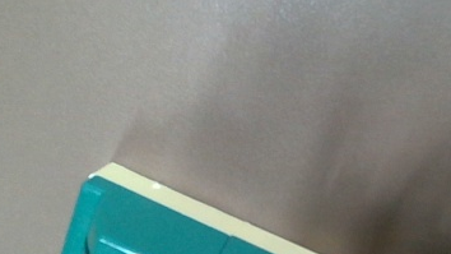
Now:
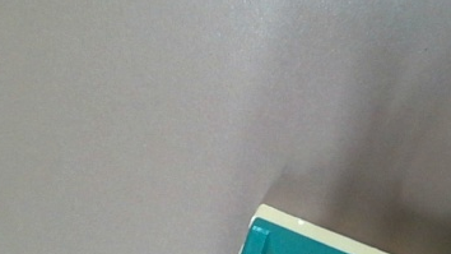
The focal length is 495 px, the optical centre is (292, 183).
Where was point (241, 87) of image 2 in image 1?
[82, 13]
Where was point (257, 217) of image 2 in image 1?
[97, 175]
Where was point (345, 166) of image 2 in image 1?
[210, 118]
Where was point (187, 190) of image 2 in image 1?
[22, 143]
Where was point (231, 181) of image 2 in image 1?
[74, 133]
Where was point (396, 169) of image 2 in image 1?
[271, 124]
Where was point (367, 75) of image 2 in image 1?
[235, 4]
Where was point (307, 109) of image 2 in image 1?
[163, 44]
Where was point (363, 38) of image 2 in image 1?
out of view
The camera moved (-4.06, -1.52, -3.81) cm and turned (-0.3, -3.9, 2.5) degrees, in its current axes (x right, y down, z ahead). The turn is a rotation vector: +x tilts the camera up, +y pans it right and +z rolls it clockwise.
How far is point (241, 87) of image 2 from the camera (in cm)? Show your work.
Match in image 1: (82, 13)
Lens distortion: small
Corrected for the turn = (82, 13) rotated by (0.3, 3.9, -2.5) degrees = (113, 23)
Parallax in x = 113 - 241 = -128 px
Pixels from centre = 113 - 292 = -179 px
Depth = (focal length · move right - pixels from centre · move ahead) / parallax = (495 · (-4.06) - (-179) · (-3.81)) / (-128) = (-2009.7 - 681.99) / (-128) = -2691.69 / (-128) = 21.0 cm
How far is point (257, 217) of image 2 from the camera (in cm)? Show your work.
Match in image 1: (97, 175)
Lens distortion: small
Corrected for the turn = (97, 175) rotated by (0.3, 3.9, -2.5) degrees = (135, 180)
Parallax in x = 135 - 257 = -122 px
Pixels from centre = 135 - 292 = -157 px
Depth = (focal length · move right - pixels from centre · move ahead) / parallax = (495 · (-4.06) - (-157) · (-3.81)) / (-122) = (-2009.7 - 598.17) / (-122) = -2607.87 / (-122) = 21.4 cm
